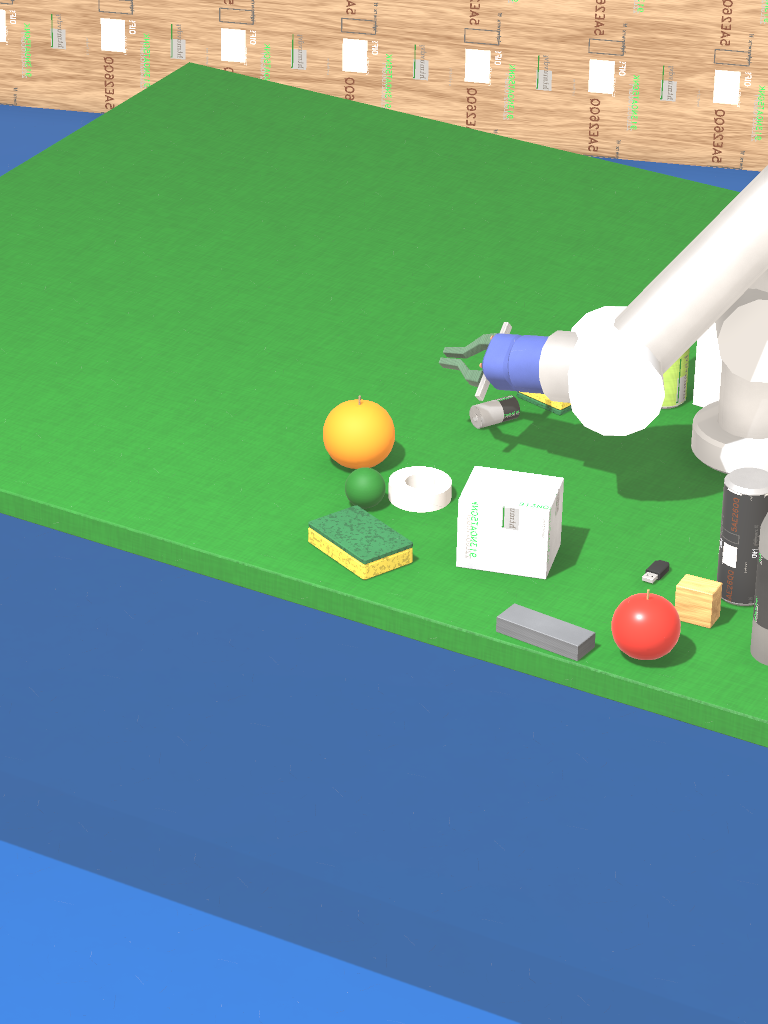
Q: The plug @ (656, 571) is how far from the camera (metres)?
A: 3.64 m
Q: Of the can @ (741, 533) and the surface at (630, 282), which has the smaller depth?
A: the can @ (741, 533)
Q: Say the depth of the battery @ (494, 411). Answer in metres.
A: 3.91 m
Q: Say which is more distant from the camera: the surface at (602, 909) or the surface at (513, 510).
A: the surface at (602, 909)
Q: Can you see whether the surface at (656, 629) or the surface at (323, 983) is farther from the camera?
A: the surface at (323, 983)
